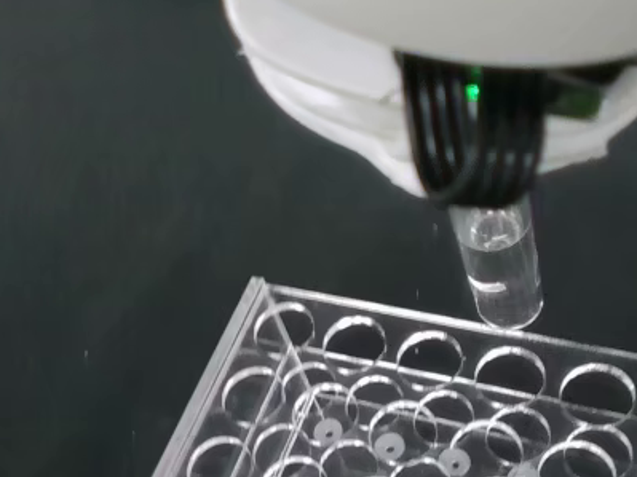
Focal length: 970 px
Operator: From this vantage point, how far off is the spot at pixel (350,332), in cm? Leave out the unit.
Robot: 33.8
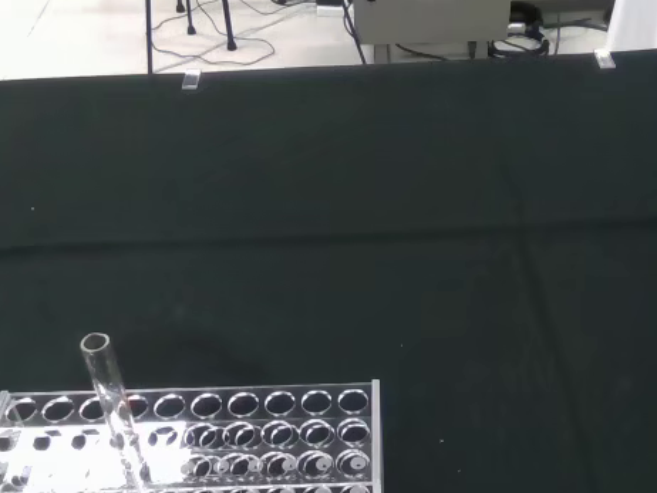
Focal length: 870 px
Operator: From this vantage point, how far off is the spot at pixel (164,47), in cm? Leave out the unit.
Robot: 275.1
